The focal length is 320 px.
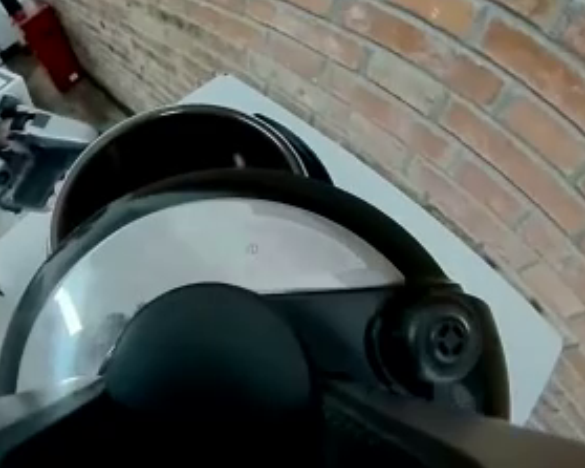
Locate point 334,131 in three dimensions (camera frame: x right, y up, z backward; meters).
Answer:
(0.078, 0.181, -0.561)

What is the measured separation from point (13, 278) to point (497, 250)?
2.601 ft

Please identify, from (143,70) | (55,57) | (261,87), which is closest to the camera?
(261,87)

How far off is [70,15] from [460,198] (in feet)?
5.709

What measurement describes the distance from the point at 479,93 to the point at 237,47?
17.41 inches

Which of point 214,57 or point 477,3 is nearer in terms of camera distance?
point 477,3

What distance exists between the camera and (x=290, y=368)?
0.305ft

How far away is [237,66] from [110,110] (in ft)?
4.510

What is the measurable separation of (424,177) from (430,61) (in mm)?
180

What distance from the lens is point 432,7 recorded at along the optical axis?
0.307m

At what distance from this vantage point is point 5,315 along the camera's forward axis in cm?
37.3

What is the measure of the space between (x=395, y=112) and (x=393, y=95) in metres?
0.025

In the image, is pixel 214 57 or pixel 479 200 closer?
pixel 479 200

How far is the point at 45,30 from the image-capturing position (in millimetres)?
1243

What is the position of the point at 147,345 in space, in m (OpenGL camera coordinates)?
(-0.043, -0.034, -0.087)

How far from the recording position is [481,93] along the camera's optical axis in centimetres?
34.1

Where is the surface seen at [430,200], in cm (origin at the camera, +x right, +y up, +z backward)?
(22.4, 5.3, -51.2)

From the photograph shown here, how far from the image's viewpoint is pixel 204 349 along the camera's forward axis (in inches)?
3.51

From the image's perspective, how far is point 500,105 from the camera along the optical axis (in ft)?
1.097

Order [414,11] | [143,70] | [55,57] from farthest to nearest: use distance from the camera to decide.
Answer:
1. [55,57]
2. [143,70]
3. [414,11]

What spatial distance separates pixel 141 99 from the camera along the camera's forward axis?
1197mm

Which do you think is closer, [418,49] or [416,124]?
[418,49]

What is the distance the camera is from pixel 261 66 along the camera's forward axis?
1.859 feet
